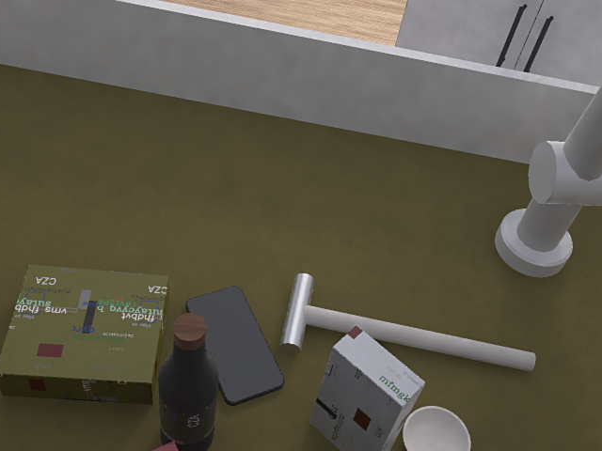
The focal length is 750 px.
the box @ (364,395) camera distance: 75.9 cm
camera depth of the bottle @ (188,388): 72.7 cm
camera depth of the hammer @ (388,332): 95.4 cm
